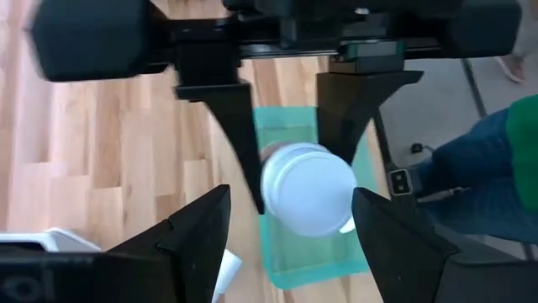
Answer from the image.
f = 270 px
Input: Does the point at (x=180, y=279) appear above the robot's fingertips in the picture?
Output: No
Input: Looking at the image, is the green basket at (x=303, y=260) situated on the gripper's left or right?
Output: Right
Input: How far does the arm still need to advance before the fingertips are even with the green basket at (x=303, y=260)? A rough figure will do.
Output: About 10 in
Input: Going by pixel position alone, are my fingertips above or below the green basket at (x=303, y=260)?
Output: Above
